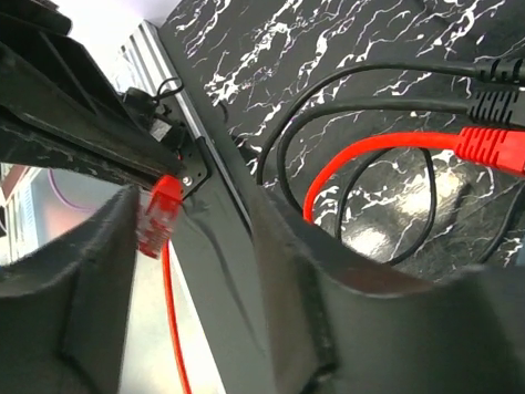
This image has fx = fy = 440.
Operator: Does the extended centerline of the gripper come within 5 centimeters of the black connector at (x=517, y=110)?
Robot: No.
